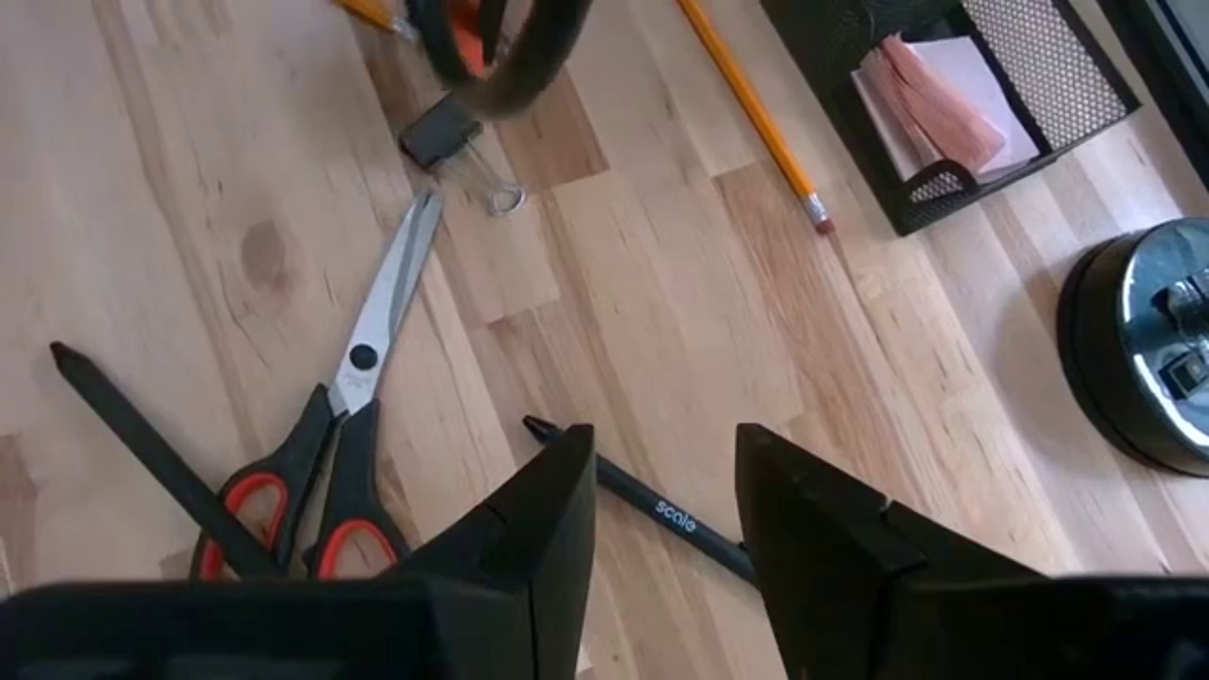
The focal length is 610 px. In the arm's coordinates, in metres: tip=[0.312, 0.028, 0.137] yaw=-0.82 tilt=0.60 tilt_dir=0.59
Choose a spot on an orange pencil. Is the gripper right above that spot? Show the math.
Orange pencil: at (762, 129)
Going straight down, the gripper lands at: (603, 469)
Gap right in the image ≈ 0.076 m
Gap up in the image ≈ 0.163 m
Image right, in the arm's axes = (cos(yaw), sin(yaw)) = (cos(-0.82), sin(-0.82)) = (0.682, -0.731)
Image up, in the arm's axes = (-sin(yaw), cos(yaw)) = (0.731, 0.682)
Move = gap right · image right + gap up · image up = 0.076 · (0.682, -0.731) + 0.163 · (0.731, 0.682) = (0.171, 0.056) m
Goal = tip + move = (0.312, 0.028) + (0.171, 0.056) = (0.483, 0.084) m
Distance to move = √(0.171² + 0.056²) = 0.180 m
Lined up (within 0.02 m)? 0.180 ≥ 0.02, so no
